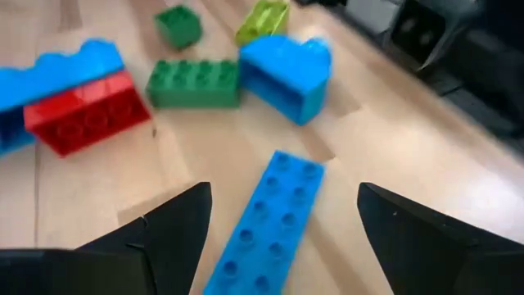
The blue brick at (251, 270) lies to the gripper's left.
